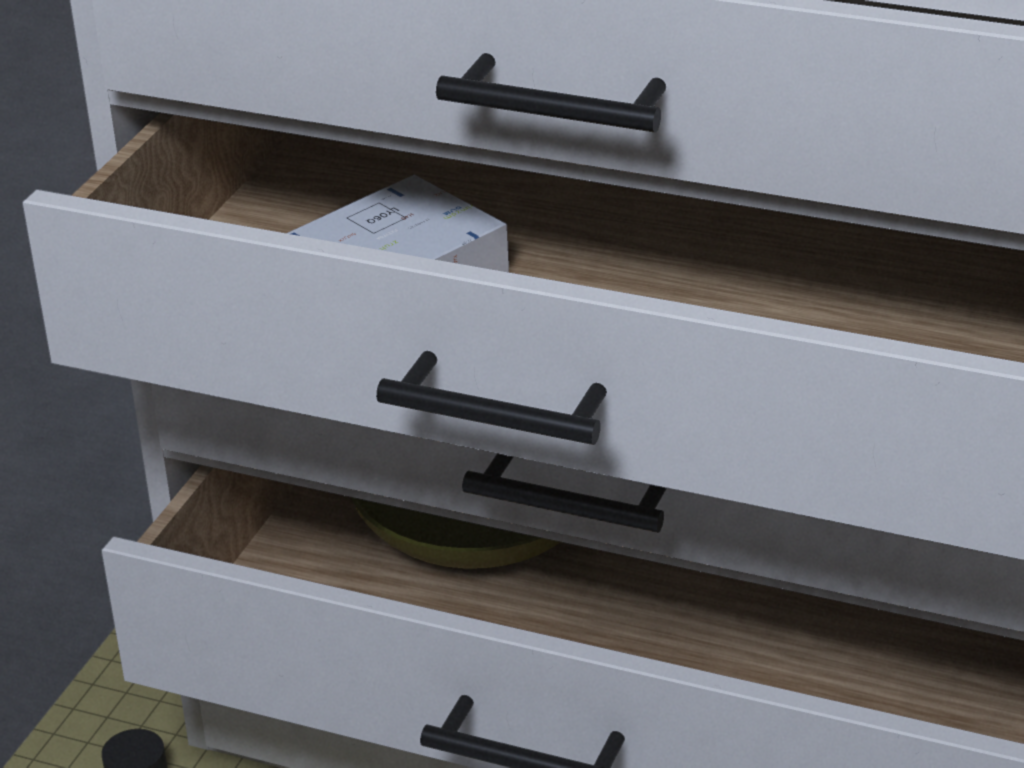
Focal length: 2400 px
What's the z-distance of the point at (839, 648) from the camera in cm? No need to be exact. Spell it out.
one hundred thirty centimetres

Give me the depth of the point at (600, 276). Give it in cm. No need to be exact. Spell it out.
one hundred twenty-one centimetres

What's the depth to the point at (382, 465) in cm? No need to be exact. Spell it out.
one hundred twenty-four centimetres

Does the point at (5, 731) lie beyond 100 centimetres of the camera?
yes

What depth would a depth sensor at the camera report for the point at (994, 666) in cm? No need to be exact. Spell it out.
one hundred twenty-eight centimetres

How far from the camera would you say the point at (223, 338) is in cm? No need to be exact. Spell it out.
one hundred twelve centimetres

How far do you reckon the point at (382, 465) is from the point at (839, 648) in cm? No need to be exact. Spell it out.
twenty-seven centimetres

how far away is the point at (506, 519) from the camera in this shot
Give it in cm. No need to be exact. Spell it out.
one hundred twenty-two centimetres

